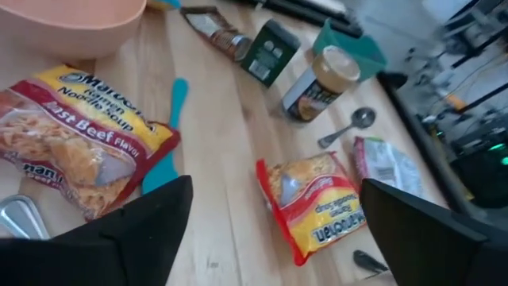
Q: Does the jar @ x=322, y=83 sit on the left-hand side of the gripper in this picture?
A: No
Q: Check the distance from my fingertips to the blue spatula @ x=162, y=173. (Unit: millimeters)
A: From the fingertips, the distance to the blue spatula @ x=162, y=173 comes to 178 millimeters.
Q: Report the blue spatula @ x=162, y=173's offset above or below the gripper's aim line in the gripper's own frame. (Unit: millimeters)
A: The up/down move of the end effector in its own frame that lines it up with the blue spatula @ x=162, y=173 is 62 millimeters down.
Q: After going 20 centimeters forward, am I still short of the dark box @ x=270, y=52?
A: Yes
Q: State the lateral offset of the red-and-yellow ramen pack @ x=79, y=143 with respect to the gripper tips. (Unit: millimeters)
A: Compared with the fingertips, the red-and-yellow ramen pack @ x=79, y=143 sits off to the side by 140 millimeters to the left.
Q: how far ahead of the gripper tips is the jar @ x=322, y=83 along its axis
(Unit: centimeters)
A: In the gripper's forward direction, the gap from the tips to the jar @ x=322, y=83 measures 23.6 centimeters.
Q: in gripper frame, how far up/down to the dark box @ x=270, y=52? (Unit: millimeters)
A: In gripper coordinates, the vertical correction needed to align with the dark box @ x=270, y=52 is 49 millimeters up.
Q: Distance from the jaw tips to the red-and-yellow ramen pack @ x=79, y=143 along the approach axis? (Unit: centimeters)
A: The approach-axis offset between the TCP and the red-and-yellow ramen pack @ x=79, y=143 is 8.2 centimeters.
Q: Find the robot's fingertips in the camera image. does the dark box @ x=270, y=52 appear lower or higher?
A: In the camera image, the dark box @ x=270, y=52 appears higher than the robot's fingertips.
